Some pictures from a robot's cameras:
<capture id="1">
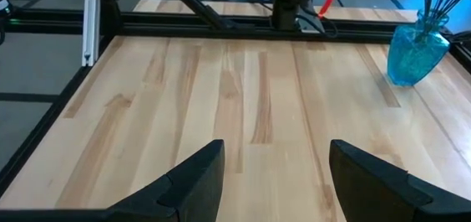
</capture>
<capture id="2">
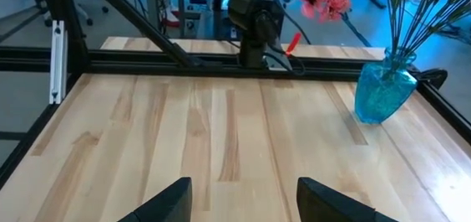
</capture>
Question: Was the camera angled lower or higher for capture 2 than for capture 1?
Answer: Higher

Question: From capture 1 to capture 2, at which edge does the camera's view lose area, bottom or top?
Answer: Bottom

